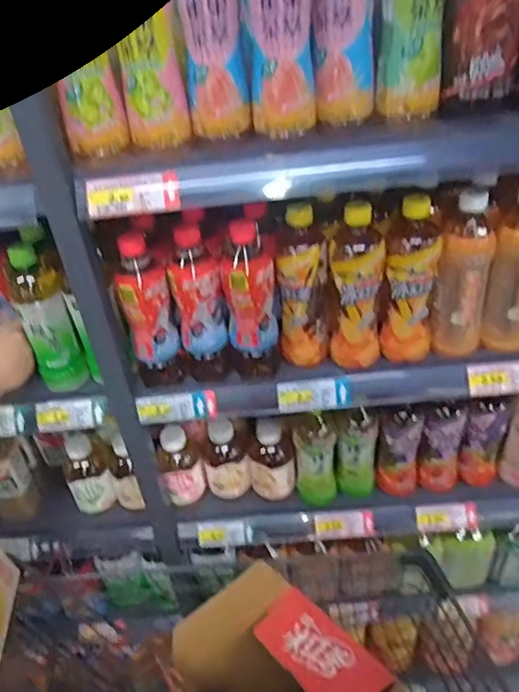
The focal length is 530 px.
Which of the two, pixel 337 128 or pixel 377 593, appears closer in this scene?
pixel 337 128

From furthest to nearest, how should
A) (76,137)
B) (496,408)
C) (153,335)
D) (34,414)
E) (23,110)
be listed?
(496,408) → (34,414) → (153,335) → (76,137) → (23,110)

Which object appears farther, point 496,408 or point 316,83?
point 496,408

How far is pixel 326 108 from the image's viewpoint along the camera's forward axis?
54.0 cm

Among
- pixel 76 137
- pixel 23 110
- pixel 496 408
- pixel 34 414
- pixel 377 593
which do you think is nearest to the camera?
pixel 23 110

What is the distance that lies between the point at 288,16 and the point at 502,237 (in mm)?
345

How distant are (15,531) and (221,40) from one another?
2.776ft

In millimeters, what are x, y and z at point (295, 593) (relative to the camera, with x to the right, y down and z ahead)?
(53, 366, 798)

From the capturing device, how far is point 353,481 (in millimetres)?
874

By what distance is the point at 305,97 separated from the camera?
512 mm

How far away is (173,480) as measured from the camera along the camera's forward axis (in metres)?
0.855

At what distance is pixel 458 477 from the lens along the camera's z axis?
882 millimetres

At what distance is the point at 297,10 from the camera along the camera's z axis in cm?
46.8

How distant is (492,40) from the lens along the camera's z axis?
19.50 inches

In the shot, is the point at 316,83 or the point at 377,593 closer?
the point at 316,83

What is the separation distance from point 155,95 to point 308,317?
0.316 metres

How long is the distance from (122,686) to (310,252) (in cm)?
93.9

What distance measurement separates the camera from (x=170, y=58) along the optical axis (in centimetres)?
50.7

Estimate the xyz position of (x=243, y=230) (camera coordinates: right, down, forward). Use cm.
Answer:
(-1.8, -13.2, 59.8)

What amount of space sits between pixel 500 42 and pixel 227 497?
2.389 feet

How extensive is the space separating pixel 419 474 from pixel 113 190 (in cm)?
66.6

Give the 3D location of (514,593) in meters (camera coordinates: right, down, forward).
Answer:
(0.492, 0.477, 1.062)

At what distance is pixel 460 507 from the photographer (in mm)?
873
